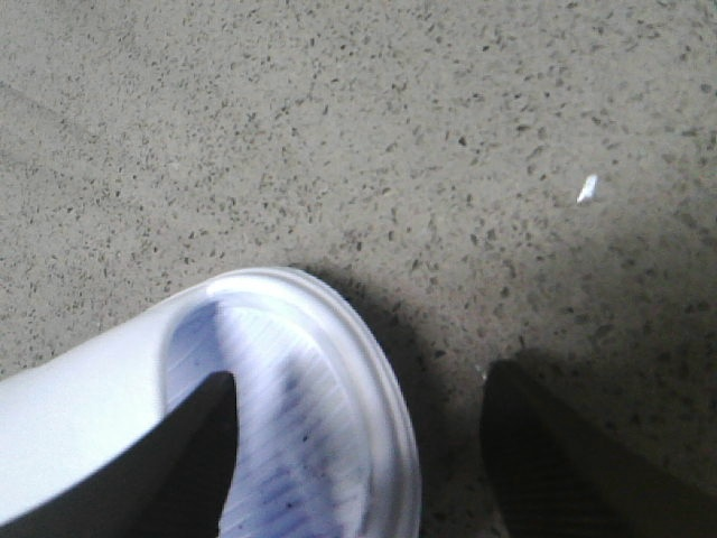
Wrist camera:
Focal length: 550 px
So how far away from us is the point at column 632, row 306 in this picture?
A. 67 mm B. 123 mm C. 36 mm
B
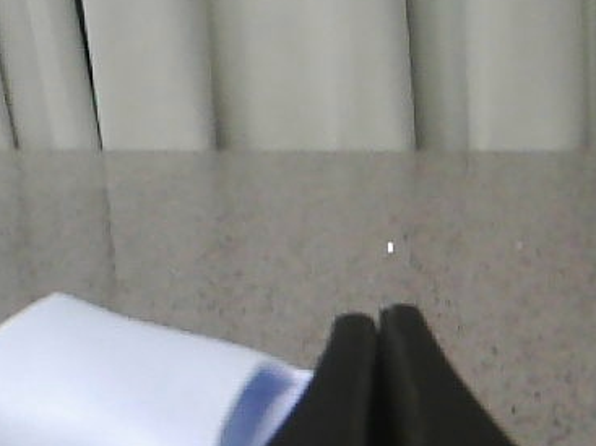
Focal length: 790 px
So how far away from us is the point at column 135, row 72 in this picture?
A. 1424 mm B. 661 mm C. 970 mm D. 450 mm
B
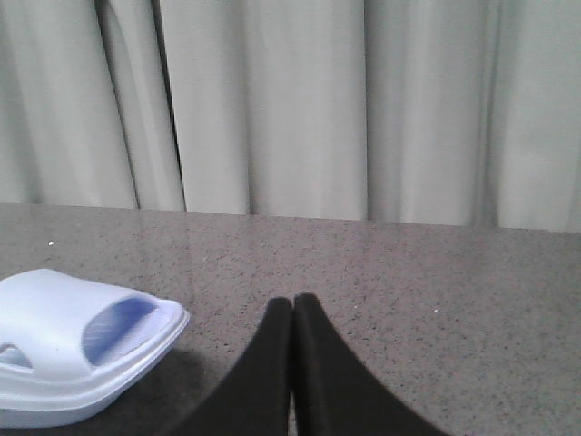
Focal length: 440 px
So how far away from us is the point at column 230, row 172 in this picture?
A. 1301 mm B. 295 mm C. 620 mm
C
